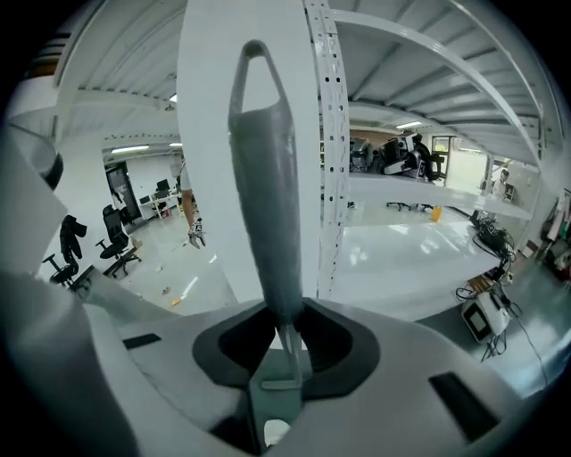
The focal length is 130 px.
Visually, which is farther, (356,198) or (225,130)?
(356,198)

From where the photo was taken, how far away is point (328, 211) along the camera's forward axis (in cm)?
28.7

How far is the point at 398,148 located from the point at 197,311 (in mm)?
1729

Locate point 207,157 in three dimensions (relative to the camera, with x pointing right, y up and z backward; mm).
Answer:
(-127, 113, -174)

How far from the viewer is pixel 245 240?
24.2 cm

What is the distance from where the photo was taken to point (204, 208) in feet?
0.70

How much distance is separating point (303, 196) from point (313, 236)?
0.07 m

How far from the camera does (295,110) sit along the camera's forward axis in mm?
136

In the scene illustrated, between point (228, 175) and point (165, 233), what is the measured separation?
3.87 metres

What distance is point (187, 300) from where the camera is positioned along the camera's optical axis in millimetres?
1105

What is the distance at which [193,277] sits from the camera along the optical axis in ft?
4.59

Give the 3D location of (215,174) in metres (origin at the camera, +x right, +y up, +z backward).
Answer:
(-0.116, 0.088, -0.187)

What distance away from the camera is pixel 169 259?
172.5cm

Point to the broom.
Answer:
(262,206)

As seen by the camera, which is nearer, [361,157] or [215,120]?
[215,120]

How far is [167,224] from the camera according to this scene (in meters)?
3.17

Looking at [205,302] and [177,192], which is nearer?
[205,302]

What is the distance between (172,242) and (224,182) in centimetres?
305.9
